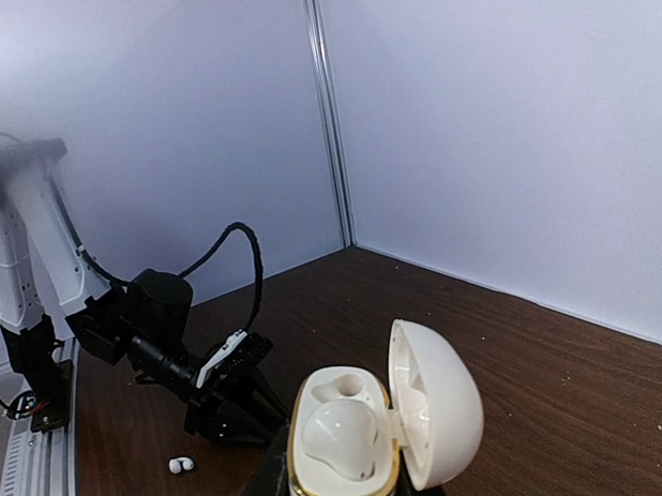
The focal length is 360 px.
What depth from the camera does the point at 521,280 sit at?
0.572 metres

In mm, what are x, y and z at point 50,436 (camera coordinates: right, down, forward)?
(-407, 272, 367)

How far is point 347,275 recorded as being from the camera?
0.772 metres

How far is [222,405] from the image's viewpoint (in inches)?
13.29

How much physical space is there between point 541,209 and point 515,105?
0.169 meters

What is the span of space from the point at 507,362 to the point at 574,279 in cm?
19.2

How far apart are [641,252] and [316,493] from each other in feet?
1.777

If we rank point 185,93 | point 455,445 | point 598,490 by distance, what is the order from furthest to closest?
point 185,93, point 598,490, point 455,445

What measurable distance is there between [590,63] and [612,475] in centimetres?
50.0

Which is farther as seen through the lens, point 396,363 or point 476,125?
point 476,125

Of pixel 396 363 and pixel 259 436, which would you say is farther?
pixel 259 436

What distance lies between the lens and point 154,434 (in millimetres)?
384

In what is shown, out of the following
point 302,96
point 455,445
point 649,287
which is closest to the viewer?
point 455,445

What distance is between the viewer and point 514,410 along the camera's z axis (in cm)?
34.3

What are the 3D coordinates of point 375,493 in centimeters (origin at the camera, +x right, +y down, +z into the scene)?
(0.9, 5.1, 6.3)

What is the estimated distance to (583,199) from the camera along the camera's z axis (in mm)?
442

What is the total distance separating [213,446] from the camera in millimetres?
364

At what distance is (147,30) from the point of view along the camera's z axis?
609 millimetres

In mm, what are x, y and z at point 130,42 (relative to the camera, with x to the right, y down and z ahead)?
(-422, -430, 596)

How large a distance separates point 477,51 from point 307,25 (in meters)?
0.491

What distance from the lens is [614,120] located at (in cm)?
36.7

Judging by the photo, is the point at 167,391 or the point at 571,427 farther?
the point at 167,391

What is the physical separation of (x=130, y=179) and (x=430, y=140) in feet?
2.008
